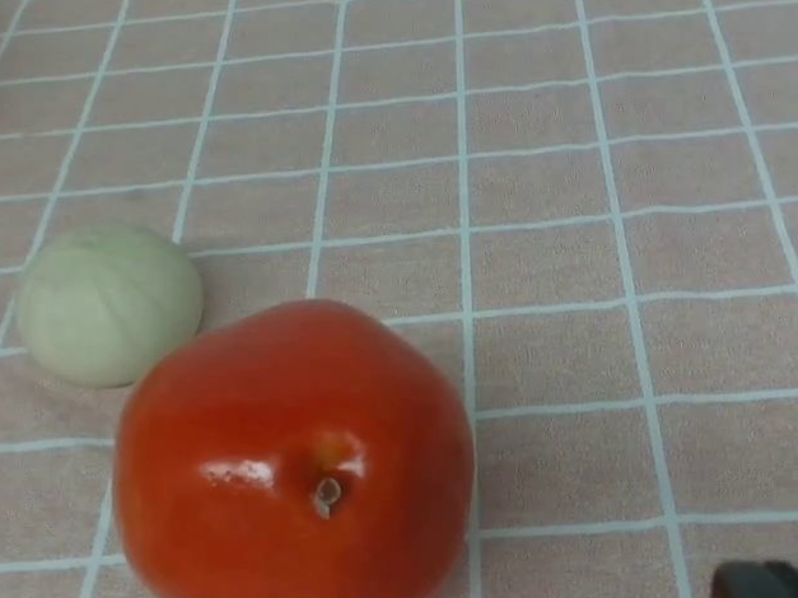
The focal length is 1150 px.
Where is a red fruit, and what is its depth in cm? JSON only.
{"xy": [297, 476], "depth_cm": 22.7}
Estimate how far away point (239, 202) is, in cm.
39.9
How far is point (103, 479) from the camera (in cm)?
32.0
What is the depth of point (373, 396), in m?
0.235
